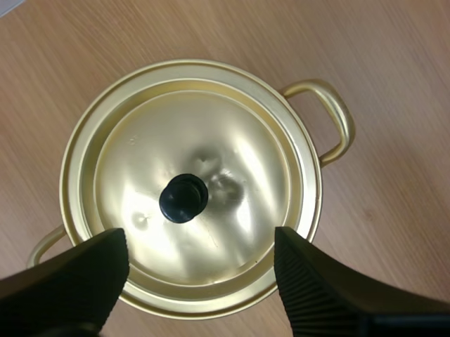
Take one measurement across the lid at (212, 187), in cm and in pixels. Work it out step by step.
Real size ≈ 17.1 cm
Endpoints: (72, 133), (316, 228)
Size in the image = √((316 - 72)² + (228 - 133)²) = 262 px
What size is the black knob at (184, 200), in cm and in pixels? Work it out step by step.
Real size ≈ 2.5 cm
Endpoints: (168, 183), (198, 214)
Size in the image = √((198 - 168)² + (214 - 183)²) = 43 px
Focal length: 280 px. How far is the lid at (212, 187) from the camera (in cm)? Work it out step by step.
Depth = focal length · real size / size in the image = 280 · 17.1 / 262 = 18.3 cm
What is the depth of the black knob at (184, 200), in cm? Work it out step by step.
Depth = focal length · real size / size in the image = 280 · 2.5 / 43 = 16.3 cm
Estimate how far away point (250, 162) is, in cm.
18.1
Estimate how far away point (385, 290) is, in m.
0.063
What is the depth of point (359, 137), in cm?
24.5
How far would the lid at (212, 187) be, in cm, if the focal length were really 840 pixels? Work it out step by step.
Depth = focal length · real size / size in the image = 840 · 17.1 / 262 = 54.8 cm
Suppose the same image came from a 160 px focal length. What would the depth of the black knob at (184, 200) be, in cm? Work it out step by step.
Depth = focal length · real size / size in the image = 160 · 2.5 / 43 = 9.3 cm
